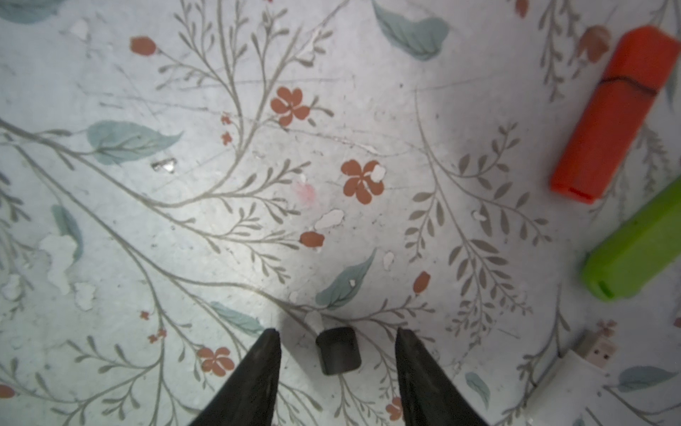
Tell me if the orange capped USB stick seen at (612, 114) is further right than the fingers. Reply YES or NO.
YES
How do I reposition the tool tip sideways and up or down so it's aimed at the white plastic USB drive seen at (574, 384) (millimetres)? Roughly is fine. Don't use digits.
Right by one hundred six millimetres and down by twenty-five millimetres
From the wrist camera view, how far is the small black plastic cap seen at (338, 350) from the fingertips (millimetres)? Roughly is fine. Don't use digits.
Four millimetres
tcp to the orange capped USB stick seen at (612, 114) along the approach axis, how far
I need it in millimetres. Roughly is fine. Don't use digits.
Twenty-seven millimetres
